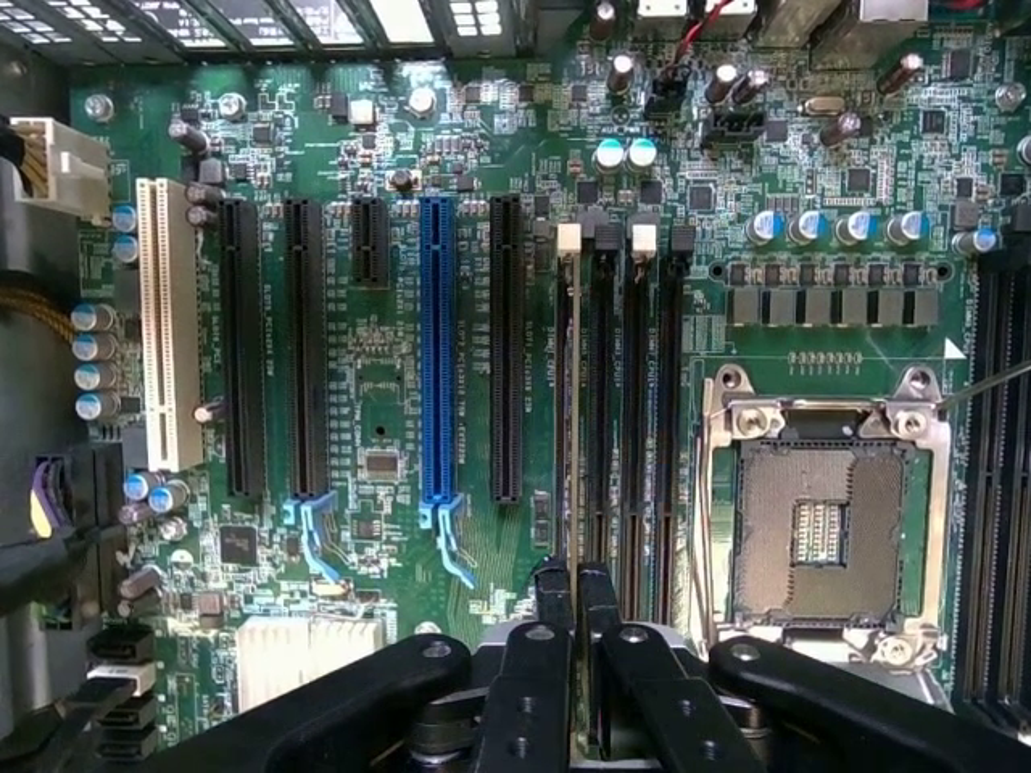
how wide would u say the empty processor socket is 1.9 inches
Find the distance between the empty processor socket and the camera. 7.6 inches
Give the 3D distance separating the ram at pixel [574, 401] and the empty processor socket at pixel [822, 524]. 3.3 inches
